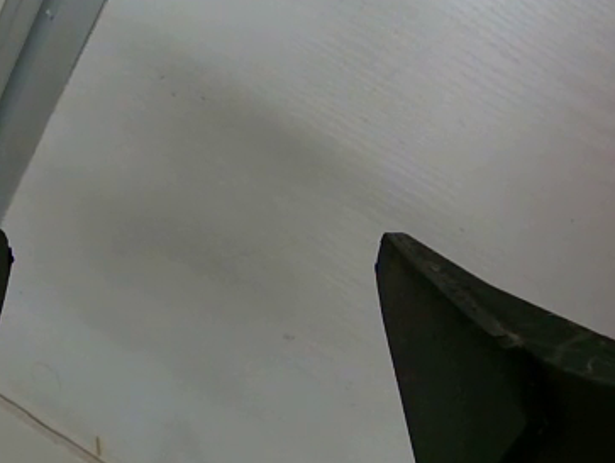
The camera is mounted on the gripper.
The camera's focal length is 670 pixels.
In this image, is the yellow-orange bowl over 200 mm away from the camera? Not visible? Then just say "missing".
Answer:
missing
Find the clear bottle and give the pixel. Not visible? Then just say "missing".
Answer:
missing
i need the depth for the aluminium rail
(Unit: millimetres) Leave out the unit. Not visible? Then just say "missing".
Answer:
309
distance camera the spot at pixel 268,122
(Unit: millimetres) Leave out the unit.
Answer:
300
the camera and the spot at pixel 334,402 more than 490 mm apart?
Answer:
no
